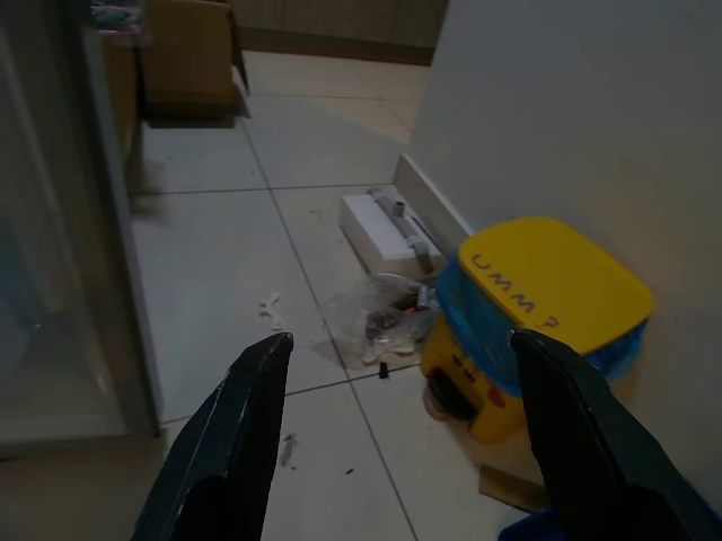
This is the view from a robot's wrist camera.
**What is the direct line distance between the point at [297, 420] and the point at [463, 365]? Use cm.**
29.4 cm

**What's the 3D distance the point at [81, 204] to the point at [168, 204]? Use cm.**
81.6 cm

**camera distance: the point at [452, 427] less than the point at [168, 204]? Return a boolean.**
true

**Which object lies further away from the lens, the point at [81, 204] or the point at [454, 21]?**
the point at [454, 21]

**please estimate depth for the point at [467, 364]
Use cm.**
75.7 cm

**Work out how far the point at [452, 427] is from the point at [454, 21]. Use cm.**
89.6 cm

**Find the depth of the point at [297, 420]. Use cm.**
76.8 cm

